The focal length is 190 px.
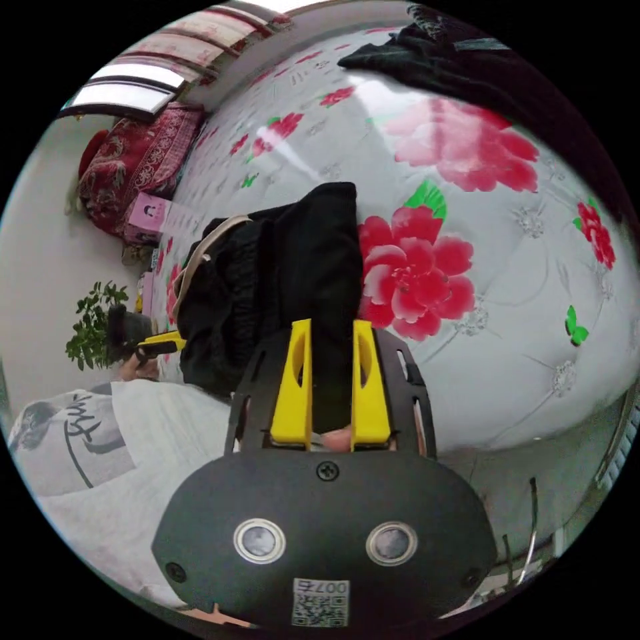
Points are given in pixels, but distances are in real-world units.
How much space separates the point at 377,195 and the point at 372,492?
0.29 metres

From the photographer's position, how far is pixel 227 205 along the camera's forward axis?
404mm

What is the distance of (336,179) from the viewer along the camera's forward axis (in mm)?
239

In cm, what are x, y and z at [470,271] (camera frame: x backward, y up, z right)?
(-15.8, 6.0, 15.9)

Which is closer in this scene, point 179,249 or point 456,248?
point 456,248

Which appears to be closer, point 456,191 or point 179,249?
point 456,191

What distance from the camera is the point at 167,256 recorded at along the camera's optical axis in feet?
2.33

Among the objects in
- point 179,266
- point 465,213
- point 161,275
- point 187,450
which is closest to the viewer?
point 465,213

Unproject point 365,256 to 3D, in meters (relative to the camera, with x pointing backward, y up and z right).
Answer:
(-0.222, 0.089, 0.055)

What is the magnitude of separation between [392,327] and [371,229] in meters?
0.13

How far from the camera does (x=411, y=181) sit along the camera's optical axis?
183 millimetres

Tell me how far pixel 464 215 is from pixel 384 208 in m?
0.10

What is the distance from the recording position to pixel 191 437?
0.811ft

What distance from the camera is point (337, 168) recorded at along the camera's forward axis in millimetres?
239

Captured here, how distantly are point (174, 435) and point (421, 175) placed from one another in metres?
0.55

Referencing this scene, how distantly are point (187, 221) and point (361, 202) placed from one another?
751 mm

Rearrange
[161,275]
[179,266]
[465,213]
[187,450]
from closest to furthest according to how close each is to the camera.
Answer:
[465,213] < [187,450] < [179,266] < [161,275]

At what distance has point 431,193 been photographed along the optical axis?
6.78 inches

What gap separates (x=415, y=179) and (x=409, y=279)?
14.2cm

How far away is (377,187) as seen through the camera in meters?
0.21

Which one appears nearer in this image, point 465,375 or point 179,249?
point 465,375

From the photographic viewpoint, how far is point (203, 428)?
27.7cm

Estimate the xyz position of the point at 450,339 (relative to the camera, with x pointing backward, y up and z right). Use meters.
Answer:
(-0.169, -0.012, 0.135)
